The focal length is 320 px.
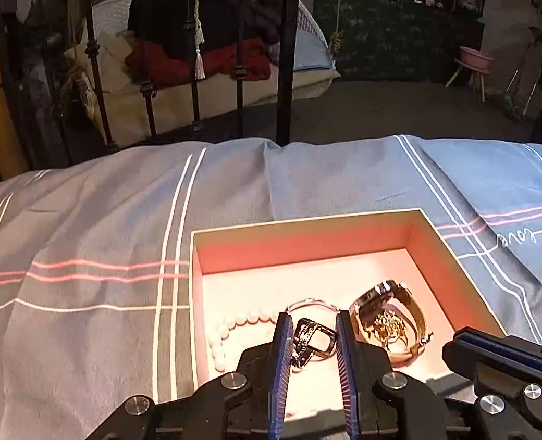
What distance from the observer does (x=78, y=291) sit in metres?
0.240

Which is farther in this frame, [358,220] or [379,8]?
[379,8]

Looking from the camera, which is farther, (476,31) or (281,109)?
(476,31)

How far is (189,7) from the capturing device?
0.567 meters

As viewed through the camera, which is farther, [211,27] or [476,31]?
[476,31]

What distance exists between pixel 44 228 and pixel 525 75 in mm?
3255

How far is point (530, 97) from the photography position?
1.941m

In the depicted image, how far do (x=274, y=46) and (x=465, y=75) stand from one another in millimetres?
2189

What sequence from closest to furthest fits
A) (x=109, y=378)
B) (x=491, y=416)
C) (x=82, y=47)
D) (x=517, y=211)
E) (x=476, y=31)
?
1. (x=491, y=416)
2. (x=109, y=378)
3. (x=517, y=211)
4. (x=82, y=47)
5. (x=476, y=31)

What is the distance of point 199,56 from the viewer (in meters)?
0.632

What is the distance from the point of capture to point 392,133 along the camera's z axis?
1.624m

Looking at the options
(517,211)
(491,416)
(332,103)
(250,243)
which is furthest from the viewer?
(332,103)

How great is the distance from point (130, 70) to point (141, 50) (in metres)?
0.116

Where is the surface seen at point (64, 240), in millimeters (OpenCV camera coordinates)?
(-211, 17, 276)

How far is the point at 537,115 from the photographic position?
1887 millimetres

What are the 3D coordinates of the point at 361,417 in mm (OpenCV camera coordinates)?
(20, 48, 64)

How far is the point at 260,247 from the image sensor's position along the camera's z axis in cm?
25.9

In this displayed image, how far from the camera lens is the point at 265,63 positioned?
4.007 ft

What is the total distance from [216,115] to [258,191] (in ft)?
3.151

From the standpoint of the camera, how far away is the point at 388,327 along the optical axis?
0.215 m

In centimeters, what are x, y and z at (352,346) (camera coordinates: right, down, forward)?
(2.4, 3.9, 9.1)

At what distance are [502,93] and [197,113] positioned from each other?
2.907 metres

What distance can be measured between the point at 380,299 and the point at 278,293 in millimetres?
82
